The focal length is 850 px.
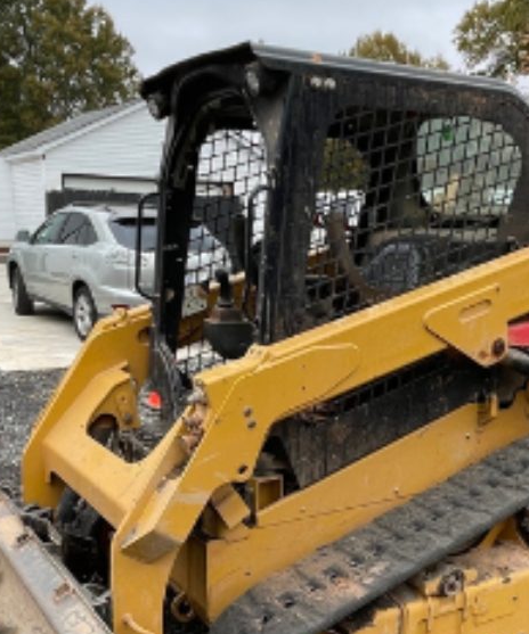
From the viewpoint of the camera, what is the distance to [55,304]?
12.0 metres

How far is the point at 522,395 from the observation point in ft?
11.5

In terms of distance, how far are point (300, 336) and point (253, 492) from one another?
57 centimetres

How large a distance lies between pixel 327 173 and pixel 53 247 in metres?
9.39

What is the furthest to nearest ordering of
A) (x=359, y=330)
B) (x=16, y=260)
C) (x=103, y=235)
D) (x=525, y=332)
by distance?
1. (x=16, y=260)
2. (x=103, y=235)
3. (x=525, y=332)
4. (x=359, y=330)

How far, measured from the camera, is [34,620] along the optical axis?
114 inches

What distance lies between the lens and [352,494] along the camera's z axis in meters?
3.06

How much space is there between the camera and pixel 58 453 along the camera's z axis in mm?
3587

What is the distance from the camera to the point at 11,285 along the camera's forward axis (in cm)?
1366

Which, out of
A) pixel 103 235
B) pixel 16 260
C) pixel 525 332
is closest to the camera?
pixel 525 332

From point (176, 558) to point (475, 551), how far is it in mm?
1212

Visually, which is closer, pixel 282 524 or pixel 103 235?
pixel 282 524

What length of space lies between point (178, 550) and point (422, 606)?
0.89 metres

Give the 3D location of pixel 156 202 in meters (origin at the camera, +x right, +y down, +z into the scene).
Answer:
(-0.47, -0.49, 3.83)

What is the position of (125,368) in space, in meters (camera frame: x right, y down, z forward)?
(-0.63, 0.24, 3.92)

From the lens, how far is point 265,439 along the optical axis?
2745 mm

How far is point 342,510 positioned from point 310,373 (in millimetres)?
660

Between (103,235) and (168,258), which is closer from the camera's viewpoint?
(168,258)

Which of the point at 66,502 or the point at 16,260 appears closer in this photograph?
the point at 66,502

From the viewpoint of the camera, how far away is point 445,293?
2947 mm

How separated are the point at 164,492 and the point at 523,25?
32406 millimetres

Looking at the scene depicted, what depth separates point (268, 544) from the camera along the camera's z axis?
288 centimetres

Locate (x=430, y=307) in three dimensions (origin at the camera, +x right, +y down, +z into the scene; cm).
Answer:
(56, -3, 291)
